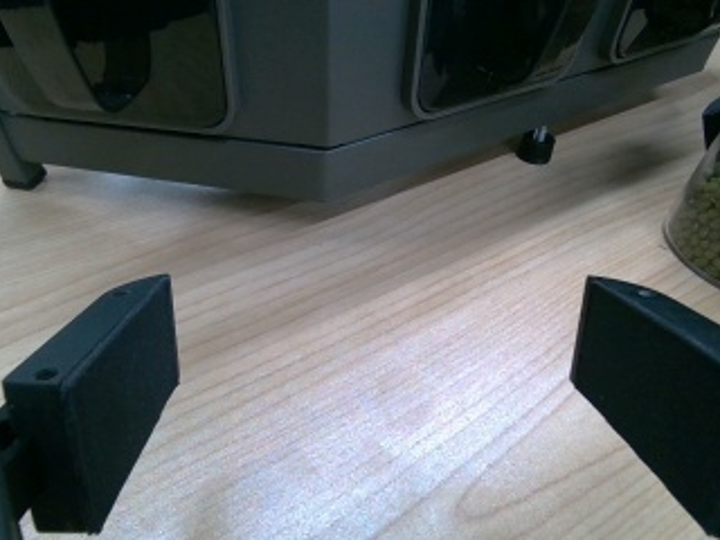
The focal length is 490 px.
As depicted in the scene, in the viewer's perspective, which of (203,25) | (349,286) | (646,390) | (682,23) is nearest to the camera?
(646,390)

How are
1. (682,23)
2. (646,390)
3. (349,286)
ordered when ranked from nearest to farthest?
(646,390)
(349,286)
(682,23)

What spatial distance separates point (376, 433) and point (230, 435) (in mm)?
51

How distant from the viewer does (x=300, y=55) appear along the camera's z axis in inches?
7.31

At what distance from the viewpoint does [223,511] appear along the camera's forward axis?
147 millimetres

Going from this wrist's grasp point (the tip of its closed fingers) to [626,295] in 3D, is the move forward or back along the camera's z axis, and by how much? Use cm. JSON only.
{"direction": "back", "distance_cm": 2.5}

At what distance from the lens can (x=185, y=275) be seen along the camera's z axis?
0.714ft

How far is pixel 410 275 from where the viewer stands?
0.764 ft

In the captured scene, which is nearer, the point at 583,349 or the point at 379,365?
the point at 583,349

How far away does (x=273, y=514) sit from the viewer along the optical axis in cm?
14.8

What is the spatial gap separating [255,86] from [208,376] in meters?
0.12

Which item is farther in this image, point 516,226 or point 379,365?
point 516,226

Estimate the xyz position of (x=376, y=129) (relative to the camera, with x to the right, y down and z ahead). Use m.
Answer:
(0.007, -0.063, 0.219)

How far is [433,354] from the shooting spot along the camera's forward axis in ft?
0.66

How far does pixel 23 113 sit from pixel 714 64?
579 mm

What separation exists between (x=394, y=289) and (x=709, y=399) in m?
0.16

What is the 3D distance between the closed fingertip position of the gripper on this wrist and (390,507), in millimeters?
78

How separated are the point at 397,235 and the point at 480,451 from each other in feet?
0.39

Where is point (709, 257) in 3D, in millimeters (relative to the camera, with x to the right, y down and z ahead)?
(165, -6, 240)

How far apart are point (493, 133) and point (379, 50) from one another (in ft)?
0.34

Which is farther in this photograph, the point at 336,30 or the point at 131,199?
the point at 131,199

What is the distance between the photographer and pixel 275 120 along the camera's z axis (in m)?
0.20

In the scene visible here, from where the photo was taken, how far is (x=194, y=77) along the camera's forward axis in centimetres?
19.0

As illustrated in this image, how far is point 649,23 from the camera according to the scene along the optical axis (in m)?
0.30

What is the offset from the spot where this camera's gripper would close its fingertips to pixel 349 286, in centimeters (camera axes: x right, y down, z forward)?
(-0.7, 0.0, 10.9)

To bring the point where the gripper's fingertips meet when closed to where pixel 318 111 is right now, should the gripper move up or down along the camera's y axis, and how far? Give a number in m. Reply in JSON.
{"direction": "up", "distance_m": 0.072}

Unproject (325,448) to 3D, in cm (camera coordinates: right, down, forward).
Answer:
(-1.2, 6.1, 16.6)
